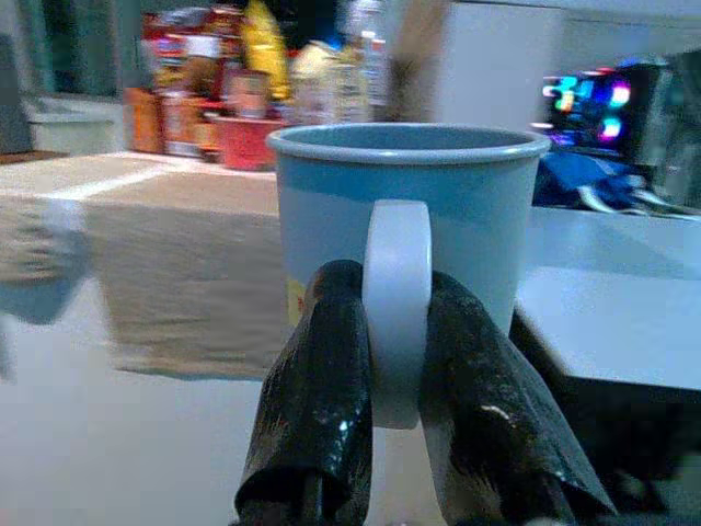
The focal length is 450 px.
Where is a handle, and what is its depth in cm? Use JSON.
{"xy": [395, 307], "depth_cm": 7.5}
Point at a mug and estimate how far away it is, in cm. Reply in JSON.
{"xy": [412, 218], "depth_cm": 8.9}
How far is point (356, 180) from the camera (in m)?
0.104
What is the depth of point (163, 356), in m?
0.508
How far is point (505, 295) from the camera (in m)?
0.134
